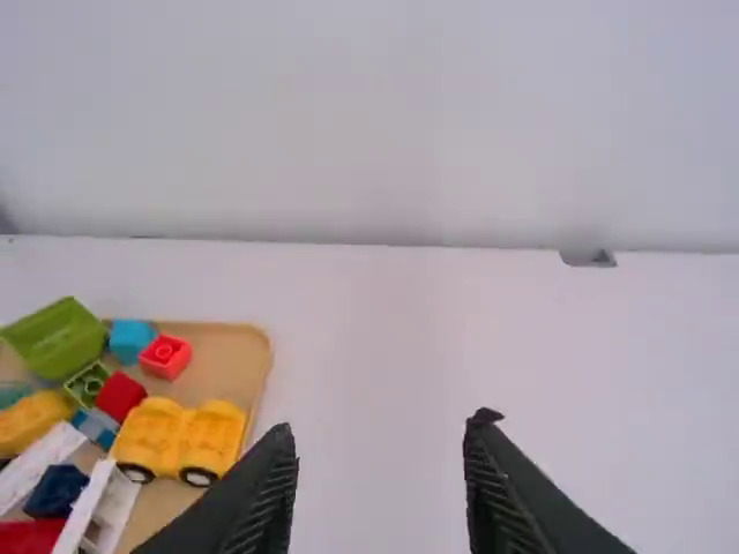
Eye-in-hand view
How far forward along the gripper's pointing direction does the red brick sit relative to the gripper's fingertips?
22.1 cm
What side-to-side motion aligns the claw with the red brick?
21.5 cm to the left
